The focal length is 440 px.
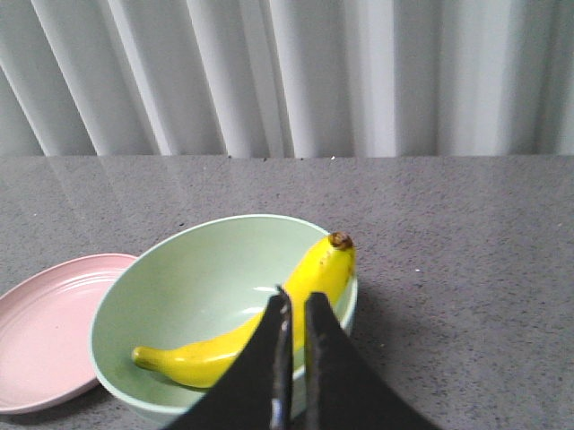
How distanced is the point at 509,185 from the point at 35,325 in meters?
0.568

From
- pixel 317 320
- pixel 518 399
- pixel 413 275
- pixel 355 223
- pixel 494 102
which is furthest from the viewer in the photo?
pixel 494 102

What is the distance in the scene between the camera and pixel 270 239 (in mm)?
405

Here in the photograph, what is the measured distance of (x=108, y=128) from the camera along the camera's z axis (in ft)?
2.750

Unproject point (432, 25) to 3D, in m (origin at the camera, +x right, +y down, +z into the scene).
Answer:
(0.184, -0.234, 0.573)

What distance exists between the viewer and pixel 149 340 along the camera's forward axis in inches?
14.32

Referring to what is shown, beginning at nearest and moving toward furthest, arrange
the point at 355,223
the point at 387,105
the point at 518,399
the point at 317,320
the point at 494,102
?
1. the point at 317,320
2. the point at 518,399
3. the point at 355,223
4. the point at 494,102
5. the point at 387,105

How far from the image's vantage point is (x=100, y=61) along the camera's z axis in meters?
0.769

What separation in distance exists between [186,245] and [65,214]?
1.249 feet

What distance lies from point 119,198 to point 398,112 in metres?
0.450

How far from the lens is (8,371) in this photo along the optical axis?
41.9 cm

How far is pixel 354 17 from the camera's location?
592mm

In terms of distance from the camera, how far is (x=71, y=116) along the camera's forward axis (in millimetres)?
872

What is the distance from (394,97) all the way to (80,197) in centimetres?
52.2

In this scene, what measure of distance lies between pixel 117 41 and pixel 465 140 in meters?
0.586

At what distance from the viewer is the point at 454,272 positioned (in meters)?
0.437

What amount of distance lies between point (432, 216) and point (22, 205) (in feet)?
2.145

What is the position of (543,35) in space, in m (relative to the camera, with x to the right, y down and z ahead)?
(0.308, -0.207, 0.538)

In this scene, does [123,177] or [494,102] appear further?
[123,177]

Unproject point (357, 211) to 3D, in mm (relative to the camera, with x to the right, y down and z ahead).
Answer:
(85, 8, 556)

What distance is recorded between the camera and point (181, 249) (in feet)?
1.320

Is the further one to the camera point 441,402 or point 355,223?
point 355,223

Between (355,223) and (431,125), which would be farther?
(431,125)
